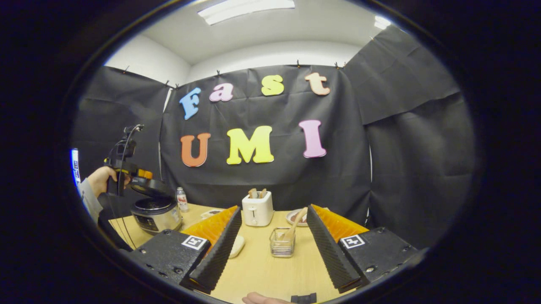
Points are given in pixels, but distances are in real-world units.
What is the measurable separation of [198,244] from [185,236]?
1.5 centimetres

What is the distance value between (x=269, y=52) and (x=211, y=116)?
1163mm

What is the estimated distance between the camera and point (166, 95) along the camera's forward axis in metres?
1.08

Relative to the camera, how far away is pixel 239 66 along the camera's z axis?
115.6 centimetres

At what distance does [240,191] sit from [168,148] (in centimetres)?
84.3

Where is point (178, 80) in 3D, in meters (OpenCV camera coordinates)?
(-1.459, -1.327, 1.463)

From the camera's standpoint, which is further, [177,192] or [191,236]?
[177,192]

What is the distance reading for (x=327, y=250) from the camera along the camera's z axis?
0.07 metres

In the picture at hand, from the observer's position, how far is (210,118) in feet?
3.50

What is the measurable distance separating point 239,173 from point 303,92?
91.2 cm

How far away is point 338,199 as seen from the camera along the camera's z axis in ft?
2.88

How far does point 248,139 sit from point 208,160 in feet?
1.24

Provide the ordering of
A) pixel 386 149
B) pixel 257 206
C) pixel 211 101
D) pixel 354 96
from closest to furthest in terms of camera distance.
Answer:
pixel 257 206, pixel 386 149, pixel 354 96, pixel 211 101

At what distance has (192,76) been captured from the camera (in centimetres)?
146.5

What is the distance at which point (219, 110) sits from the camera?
3.506 ft

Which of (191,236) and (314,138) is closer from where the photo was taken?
(191,236)

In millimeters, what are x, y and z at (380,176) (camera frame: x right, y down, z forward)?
(784, 180, 735)

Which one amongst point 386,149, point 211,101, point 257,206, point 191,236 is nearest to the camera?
point 191,236

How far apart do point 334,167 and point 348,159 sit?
0.13 m

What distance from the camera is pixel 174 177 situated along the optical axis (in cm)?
101.1

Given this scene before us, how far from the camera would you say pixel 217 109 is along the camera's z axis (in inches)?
42.14

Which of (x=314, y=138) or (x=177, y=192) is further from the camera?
(x=314, y=138)

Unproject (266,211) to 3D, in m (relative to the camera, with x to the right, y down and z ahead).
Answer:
(-0.018, 0.312, 0.606)
